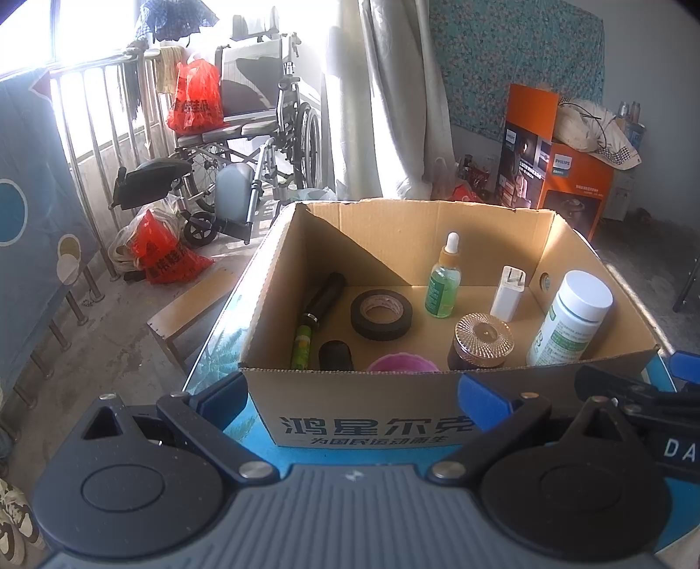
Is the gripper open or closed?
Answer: The gripper is open.
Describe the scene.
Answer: A black gripper faces an open cardboard box holding small items, including a roll of black tape, a dropper bottle, a white plug and a white bottle. The box rests on a blue surface. Behind it are a wheelchair, red plastic bags, a pale curtain and an orange box in a sunlit room.
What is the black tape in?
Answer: The cardboard box.
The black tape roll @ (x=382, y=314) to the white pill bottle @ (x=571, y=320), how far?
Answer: 0.200 m
